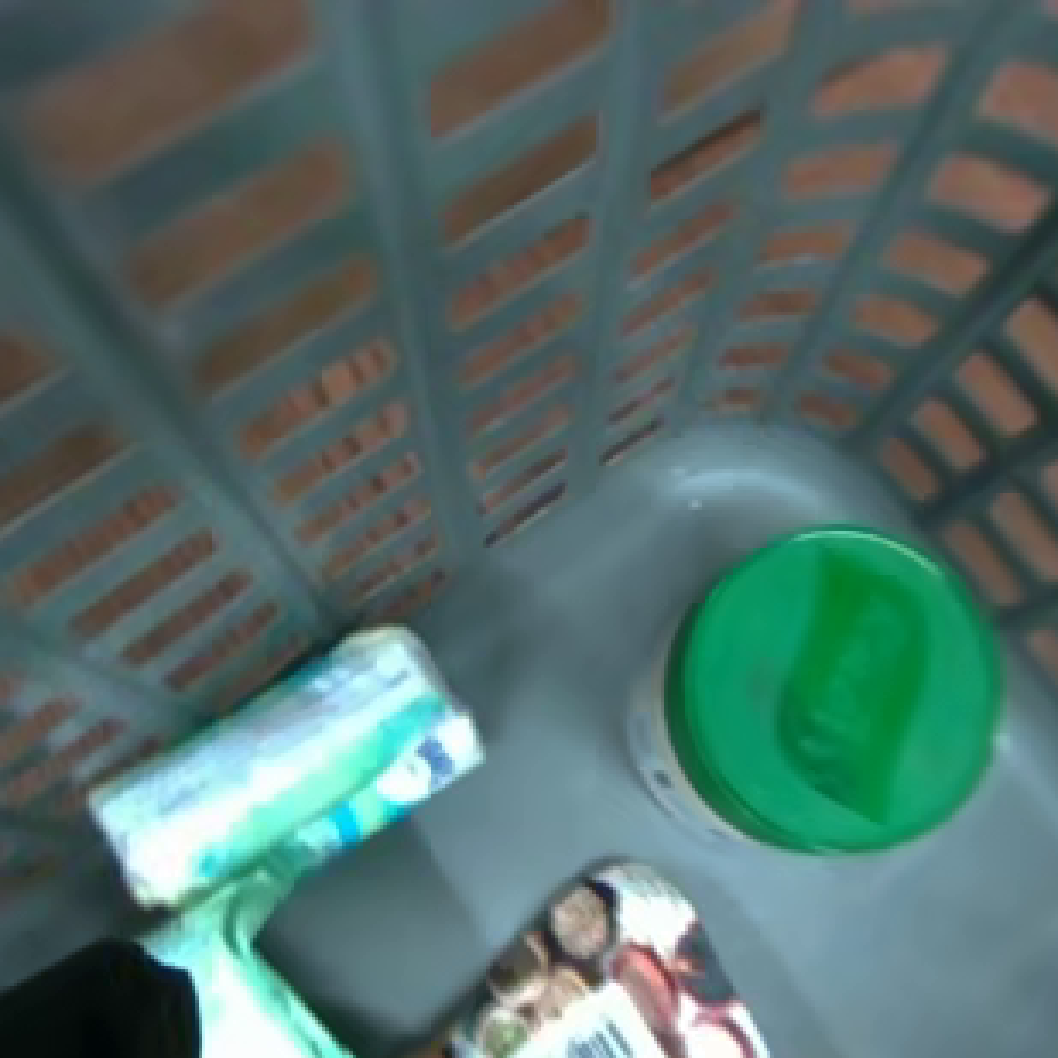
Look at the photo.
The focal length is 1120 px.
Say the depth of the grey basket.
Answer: Approx. 11.4 centimetres.
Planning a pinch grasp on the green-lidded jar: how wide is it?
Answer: Approx. 6.8 centimetres.
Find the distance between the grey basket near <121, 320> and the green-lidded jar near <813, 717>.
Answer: Approx. 14.3 centimetres.
